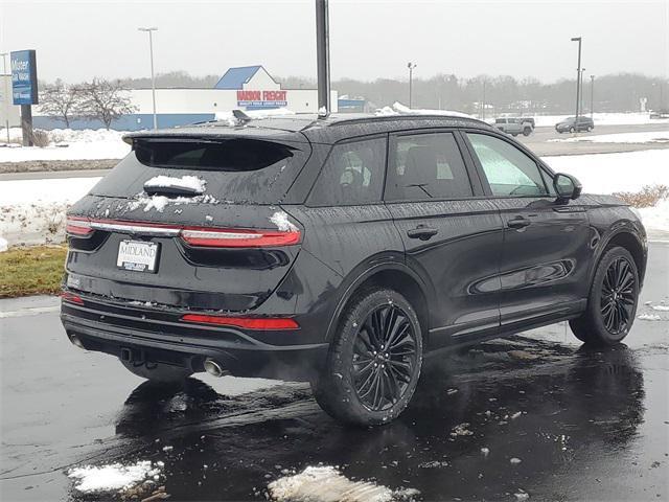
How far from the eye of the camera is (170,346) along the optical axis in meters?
4.60

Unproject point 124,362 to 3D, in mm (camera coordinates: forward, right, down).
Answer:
(5570, -1308, 695)

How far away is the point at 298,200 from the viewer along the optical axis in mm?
4668

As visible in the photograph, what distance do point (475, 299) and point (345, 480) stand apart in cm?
180

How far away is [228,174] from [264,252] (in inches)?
22.2

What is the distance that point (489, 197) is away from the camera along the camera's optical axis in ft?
19.2

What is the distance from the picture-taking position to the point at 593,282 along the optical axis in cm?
670

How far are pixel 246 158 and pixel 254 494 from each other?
1.76 meters

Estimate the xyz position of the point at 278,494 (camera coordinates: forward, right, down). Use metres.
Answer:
(4.04, -0.25, 1.10)

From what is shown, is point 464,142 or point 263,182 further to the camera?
point 464,142

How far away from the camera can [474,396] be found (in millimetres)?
5648

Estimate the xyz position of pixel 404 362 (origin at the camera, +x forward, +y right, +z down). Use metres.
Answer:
(5.14, 0.40, 0.64)

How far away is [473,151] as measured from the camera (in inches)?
231

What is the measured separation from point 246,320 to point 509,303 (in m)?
2.16

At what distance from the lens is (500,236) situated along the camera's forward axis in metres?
5.78

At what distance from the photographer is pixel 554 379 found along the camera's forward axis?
610cm

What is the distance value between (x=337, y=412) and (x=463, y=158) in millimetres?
1925

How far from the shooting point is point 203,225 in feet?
14.8

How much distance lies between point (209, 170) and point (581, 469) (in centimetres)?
245

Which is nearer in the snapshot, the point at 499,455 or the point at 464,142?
the point at 499,455

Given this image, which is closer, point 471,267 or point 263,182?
point 263,182
